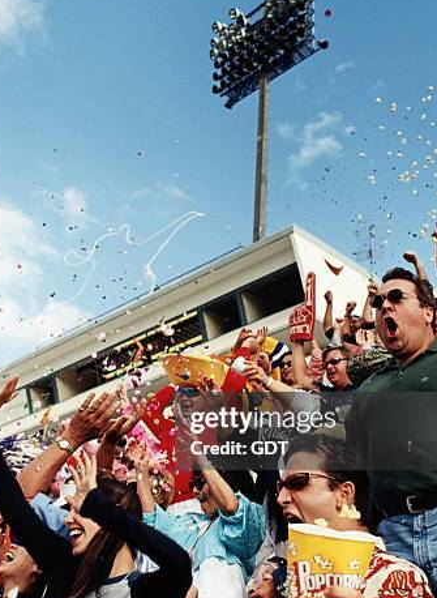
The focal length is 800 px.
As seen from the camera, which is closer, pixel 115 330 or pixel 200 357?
pixel 200 357

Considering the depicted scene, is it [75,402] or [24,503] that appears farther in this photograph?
[75,402]

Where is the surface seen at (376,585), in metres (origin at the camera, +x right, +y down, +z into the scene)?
(0.41, 0.74, 2.08)

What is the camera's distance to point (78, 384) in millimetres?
26925

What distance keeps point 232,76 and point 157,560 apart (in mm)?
28728

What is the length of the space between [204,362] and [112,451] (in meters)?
2.18

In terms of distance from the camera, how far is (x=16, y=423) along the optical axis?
26.1m

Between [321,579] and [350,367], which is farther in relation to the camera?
[350,367]

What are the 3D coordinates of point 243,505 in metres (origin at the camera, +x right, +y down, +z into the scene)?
(0.12, 0.98, 3.78)

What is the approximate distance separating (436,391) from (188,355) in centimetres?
278

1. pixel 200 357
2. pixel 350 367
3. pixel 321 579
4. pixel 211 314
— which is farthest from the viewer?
pixel 211 314

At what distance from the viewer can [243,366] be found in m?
4.37

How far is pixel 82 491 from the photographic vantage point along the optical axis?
2.74 m

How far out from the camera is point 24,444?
5.16 m

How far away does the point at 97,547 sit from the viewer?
2862 mm

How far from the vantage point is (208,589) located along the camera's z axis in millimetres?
3592

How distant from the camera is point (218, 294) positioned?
21704mm

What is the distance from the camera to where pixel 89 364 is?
996 inches

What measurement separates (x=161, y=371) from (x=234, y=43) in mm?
13217

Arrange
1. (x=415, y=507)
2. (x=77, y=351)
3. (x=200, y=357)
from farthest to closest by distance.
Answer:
(x=77, y=351) > (x=200, y=357) > (x=415, y=507)

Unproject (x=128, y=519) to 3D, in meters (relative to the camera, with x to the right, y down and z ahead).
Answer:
(-0.30, 0.73, 2.65)

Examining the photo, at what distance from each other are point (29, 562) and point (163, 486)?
1734 millimetres

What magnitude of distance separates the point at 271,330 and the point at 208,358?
1375cm
